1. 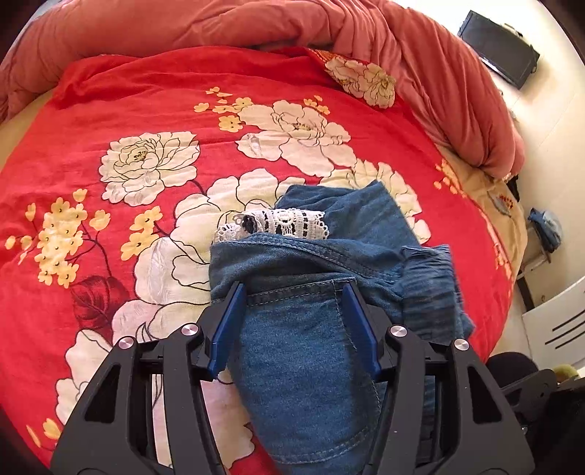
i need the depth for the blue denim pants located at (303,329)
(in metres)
0.108
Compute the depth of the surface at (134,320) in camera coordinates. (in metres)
0.111
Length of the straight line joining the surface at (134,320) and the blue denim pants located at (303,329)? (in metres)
0.107
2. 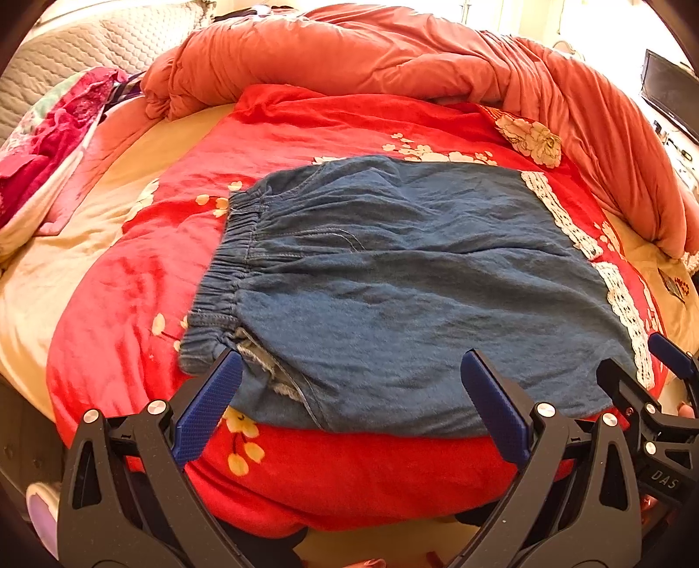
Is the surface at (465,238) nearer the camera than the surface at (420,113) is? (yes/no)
Yes
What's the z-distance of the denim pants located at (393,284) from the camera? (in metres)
0.213
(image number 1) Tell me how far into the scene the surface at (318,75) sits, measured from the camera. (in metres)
0.375
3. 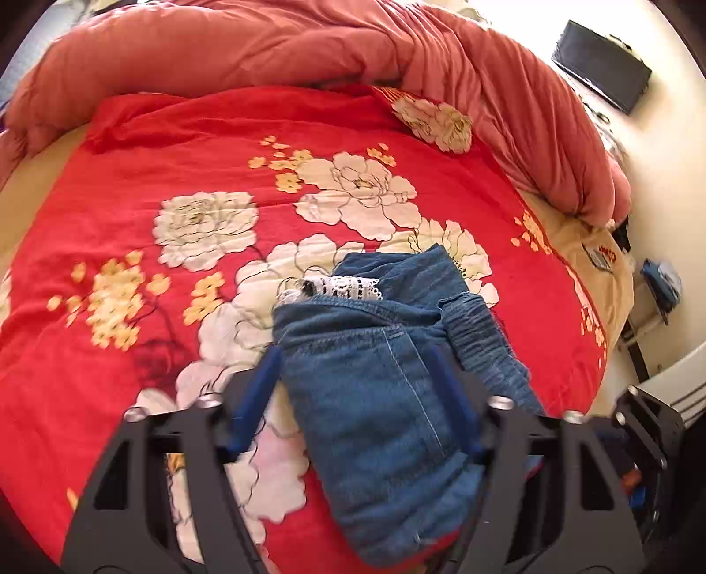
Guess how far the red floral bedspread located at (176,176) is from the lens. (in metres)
0.261
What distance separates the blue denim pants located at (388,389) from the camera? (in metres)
0.141
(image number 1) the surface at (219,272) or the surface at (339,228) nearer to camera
surface at (219,272)
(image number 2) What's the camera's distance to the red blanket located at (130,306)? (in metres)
0.185
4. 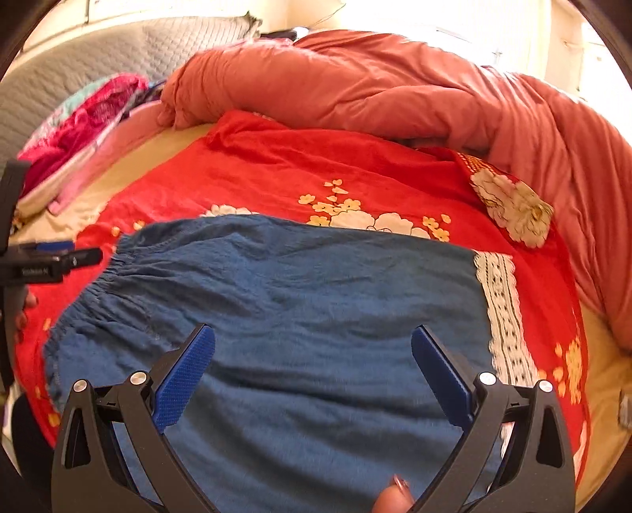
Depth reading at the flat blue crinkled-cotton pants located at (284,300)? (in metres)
0.218
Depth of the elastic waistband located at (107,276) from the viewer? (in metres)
0.202
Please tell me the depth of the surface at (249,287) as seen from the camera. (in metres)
0.222
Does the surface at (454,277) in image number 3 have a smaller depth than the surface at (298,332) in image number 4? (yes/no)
No
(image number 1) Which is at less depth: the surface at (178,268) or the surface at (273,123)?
surface at (178,268)
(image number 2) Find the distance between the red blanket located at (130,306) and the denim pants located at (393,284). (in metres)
0.236
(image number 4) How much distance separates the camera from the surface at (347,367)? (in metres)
0.169
